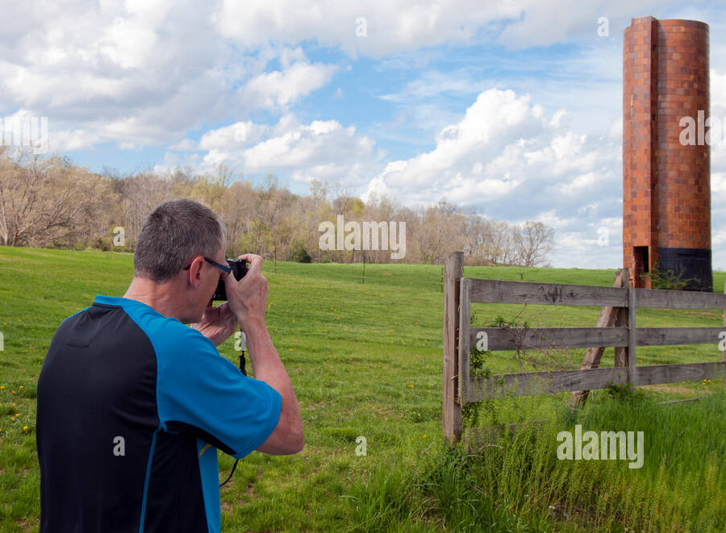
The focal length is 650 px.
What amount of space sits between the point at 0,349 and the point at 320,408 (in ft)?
20.5

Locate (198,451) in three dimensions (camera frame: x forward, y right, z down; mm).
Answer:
(2097, -535, 599)

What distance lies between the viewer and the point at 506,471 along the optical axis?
5.19 metres

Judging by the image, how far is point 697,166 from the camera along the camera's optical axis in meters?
27.6

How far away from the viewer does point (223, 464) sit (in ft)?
22.0

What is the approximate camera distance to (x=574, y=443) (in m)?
5.72

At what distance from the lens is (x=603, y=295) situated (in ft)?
23.4

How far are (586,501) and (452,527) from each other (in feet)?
4.20

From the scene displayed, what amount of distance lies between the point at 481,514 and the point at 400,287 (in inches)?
1360

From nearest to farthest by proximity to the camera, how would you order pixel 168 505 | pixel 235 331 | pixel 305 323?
1. pixel 168 505
2. pixel 235 331
3. pixel 305 323

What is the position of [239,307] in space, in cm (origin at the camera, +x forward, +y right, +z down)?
(236, -45, 15)

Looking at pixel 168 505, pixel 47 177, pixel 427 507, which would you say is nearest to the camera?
pixel 168 505

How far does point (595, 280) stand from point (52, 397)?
60.4 meters

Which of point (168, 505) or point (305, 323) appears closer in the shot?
point (168, 505)

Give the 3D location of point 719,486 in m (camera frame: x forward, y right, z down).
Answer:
(5.58, 3.07, 1.90)

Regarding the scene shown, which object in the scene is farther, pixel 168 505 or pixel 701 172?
pixel 701 172

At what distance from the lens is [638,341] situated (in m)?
7.63

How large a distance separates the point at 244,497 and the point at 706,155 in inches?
1097

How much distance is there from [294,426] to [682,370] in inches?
289

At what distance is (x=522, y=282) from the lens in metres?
5.84

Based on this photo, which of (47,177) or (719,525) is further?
(47,177)

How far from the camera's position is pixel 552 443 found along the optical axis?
5.61m

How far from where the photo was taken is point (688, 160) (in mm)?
27537
